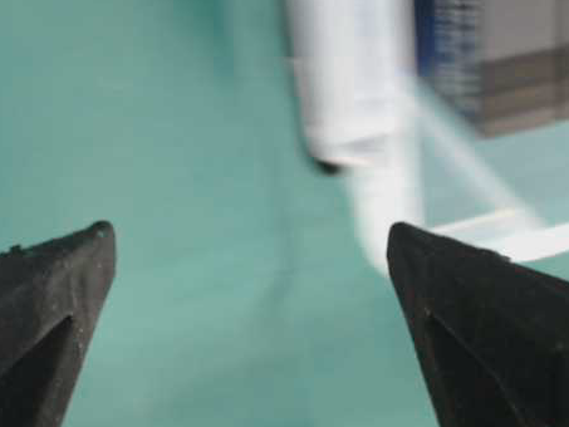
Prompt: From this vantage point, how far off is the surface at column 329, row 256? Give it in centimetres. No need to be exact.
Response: Around 44 cm.

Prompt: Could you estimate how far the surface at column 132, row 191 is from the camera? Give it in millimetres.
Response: Roughly 398 mm from the viewpoint.

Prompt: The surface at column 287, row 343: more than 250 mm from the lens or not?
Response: yep

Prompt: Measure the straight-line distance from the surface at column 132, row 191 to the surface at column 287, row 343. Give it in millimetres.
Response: ~132 mm

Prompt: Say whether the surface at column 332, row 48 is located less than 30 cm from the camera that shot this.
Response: yep

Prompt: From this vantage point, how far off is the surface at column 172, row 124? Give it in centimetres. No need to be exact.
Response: 39 cm from the camera.

